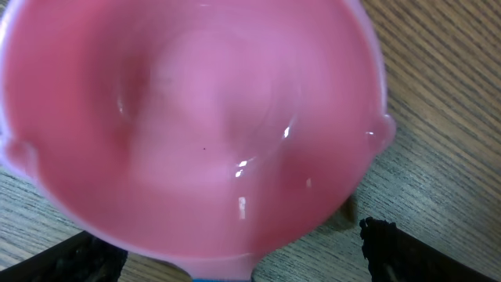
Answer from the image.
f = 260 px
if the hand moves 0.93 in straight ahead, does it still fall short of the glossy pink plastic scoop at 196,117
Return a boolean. false
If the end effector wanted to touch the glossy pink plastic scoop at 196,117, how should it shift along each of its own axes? left: 18 mm, up: 41 mm and forward: 10 mm
